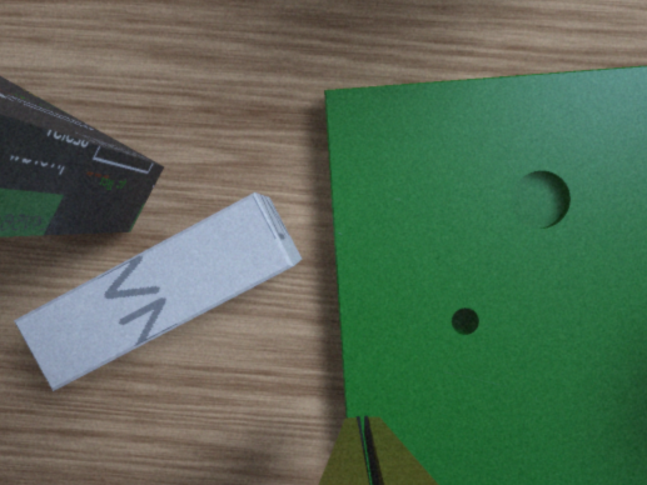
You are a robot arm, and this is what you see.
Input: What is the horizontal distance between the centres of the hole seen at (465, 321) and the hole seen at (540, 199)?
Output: Approximately 3.6cm
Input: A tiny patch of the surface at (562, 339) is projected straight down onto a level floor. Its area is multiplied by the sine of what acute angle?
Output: Approximately 90 degrees
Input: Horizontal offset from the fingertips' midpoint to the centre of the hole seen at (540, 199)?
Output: Approximately 6.8cm
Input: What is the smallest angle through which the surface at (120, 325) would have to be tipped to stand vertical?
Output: Approximately 90 degrees
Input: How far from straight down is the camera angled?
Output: Approximately 3 degrees
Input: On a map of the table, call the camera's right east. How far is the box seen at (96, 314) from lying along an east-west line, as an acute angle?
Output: Approximately 28 degrees
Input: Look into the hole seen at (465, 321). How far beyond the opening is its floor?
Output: Approximately 0.8cm
